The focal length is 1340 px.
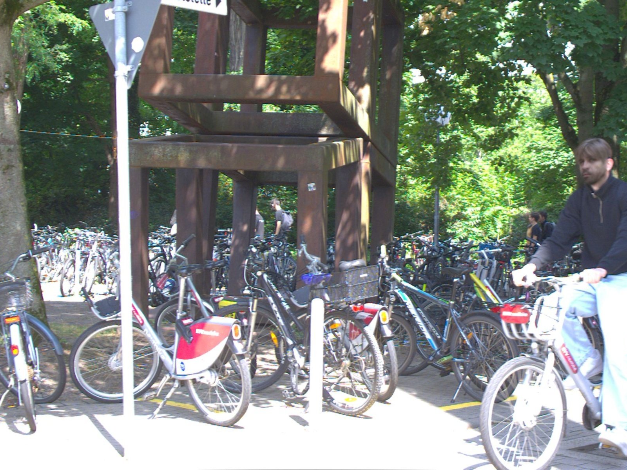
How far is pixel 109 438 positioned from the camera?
27.3ft

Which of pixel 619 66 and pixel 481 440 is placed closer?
pixel 481 440

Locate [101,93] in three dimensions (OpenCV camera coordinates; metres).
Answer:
(-6.93, -4.61, 43.83)

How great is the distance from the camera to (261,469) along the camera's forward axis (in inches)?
292

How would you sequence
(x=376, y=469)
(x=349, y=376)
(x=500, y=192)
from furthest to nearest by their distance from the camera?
(x=500, y=192) → (x=349, y=376) → (x=376, y=469)

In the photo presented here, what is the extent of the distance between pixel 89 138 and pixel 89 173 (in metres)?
2.66

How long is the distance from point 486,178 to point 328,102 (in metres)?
26.4

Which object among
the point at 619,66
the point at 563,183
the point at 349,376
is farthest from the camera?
the point at 563,183

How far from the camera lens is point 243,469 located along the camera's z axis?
7335mm

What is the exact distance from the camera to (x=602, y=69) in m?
14.2

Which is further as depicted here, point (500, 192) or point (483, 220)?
point (500, 192)

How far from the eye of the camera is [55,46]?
123 feet

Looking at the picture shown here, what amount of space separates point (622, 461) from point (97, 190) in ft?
124

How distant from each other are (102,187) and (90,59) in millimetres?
7757

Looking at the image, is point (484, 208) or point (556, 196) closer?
point (484, 208)

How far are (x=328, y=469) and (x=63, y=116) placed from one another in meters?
33.1

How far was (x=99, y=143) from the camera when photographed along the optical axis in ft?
138

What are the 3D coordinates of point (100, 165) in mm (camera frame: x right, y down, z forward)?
(-6565, -2138, 41264)

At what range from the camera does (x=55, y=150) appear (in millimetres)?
42457

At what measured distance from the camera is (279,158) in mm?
13629

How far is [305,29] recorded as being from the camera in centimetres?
1896

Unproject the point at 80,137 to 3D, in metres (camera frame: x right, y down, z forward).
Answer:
(-6.88, -2.86, 39.62)

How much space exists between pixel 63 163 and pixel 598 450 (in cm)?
3296
